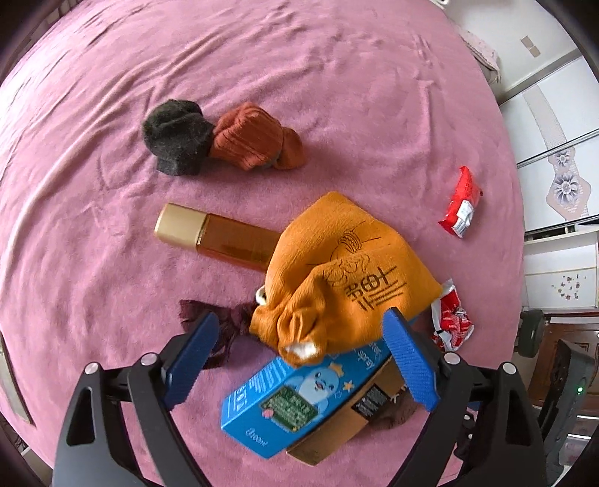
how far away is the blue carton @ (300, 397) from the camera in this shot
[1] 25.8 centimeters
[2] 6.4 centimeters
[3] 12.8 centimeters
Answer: 3
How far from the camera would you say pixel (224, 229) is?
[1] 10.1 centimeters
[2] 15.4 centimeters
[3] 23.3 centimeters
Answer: 2
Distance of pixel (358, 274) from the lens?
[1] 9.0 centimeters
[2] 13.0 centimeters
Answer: 2
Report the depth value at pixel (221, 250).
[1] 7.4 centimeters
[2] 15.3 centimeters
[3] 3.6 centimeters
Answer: 2
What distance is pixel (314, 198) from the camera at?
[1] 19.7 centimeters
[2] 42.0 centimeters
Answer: 1
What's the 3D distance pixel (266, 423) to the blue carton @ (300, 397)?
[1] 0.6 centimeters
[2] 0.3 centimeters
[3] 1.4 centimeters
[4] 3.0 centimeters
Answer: 4
